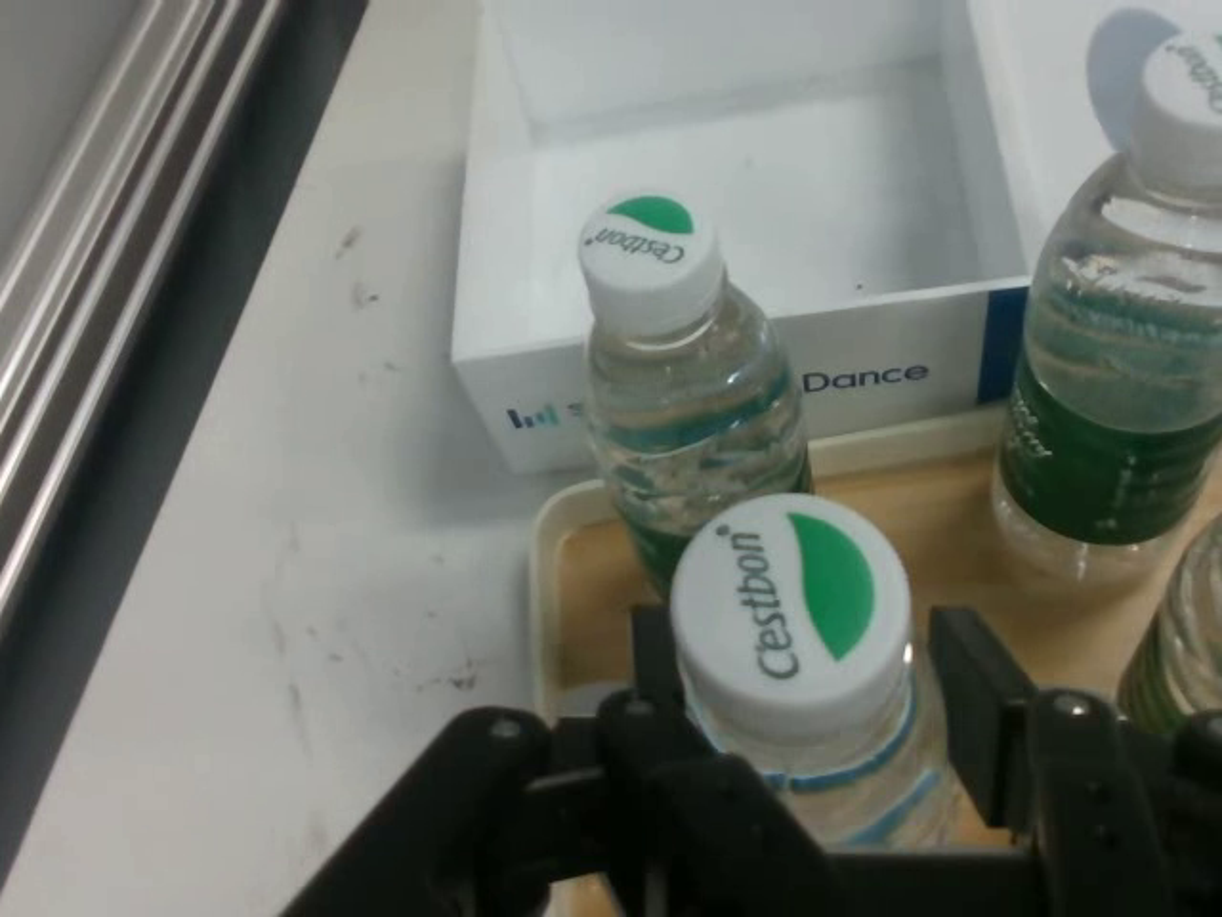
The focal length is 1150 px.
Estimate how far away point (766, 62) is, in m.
0.527
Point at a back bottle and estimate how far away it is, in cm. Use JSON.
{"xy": [686, 402], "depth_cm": 28.4}
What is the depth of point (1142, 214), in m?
0.264
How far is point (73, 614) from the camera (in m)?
0.595
